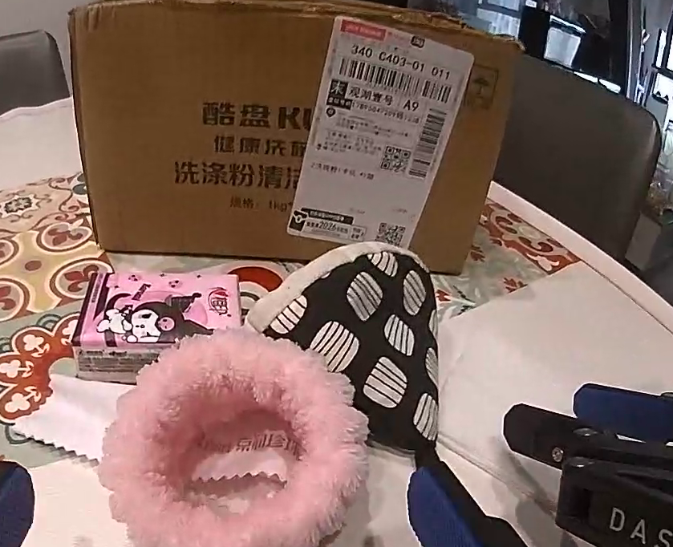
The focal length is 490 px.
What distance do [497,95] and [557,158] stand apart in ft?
0.960

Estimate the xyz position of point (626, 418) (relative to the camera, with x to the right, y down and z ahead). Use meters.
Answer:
(0.124, 0.053, 0.173)

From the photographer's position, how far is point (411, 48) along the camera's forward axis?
0.228 meters

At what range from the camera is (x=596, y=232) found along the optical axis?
1.504 feet

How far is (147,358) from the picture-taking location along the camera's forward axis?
0.186 m

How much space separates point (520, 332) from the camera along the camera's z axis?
0.279m

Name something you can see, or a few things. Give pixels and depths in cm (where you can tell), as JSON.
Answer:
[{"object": "zigzag-edged white cloth", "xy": [66, 419], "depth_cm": 17.0}, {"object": "pink tissue pack", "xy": [159, 319], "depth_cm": 19.3}, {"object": "fluffy pink band", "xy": [235, 451]}, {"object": "open cardboard box", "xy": [267, 131], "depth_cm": 24.4}]

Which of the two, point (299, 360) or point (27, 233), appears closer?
point (299, 360)

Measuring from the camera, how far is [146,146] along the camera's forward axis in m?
0.240

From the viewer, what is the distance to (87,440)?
0.164 meters

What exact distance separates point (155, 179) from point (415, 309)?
0.152 meters

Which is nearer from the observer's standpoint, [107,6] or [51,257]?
[107,6]

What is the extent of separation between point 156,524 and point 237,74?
20.0 cm

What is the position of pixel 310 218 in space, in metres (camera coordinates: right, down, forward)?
(-0.014, -0.031, 0.279)

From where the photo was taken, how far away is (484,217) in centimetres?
40.5

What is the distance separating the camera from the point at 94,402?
179 mm

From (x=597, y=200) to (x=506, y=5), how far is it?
337.6 cm

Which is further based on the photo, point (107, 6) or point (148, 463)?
point (107, 6)
